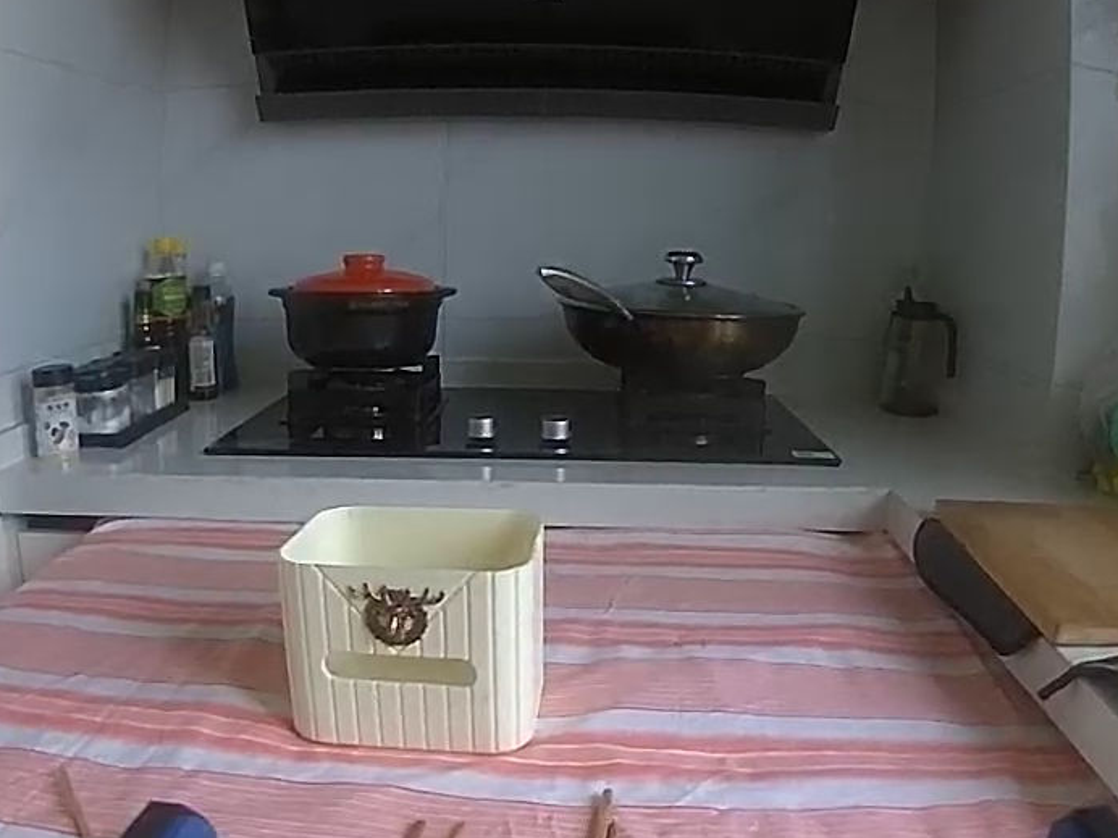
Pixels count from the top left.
What's the actual width across the box at 414,611? Round it. Don't use digits.
Answer:
sixteen centimetres
What's the length of the vector from the stove at 386,407 to the wooden cutting board at 1096,574? Round it. Don't use digits.
Answer:
eighty-nine centimetres
Which is nearest the camera out of the wooden cutting board at 1096,574 and the box at 414,611?
Answer:
the box
How far does the camera sit from the stove at 386,407? Round it. Don't use digits.
Answer:
one hundred twenty-seven centimetres
